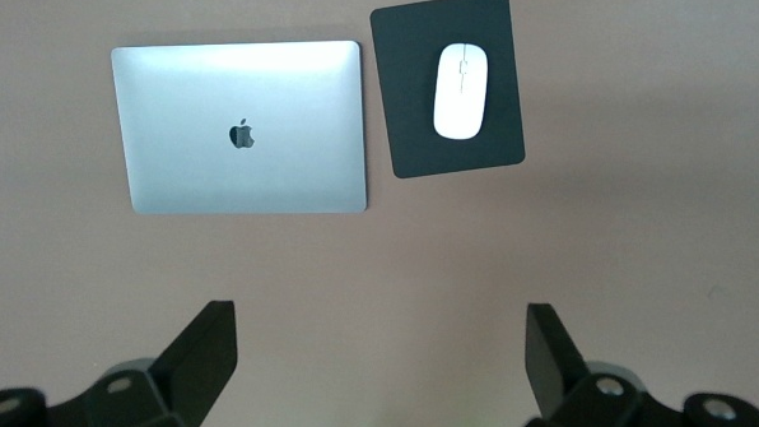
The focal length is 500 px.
1. What is the forward (approach-axis) distance from the jaw tips to the white mouse? Use a full sentence.
Along the gripper's pointing direction, the white mouse lies ahead of the fingertips by 16.2 inches.
2. how much sideways and how much vertical for the gripper to target the white mouse
Use a full sentence.
To point right at the white mouse, I need to shift 2.7 inches right and 4.6 inches up.
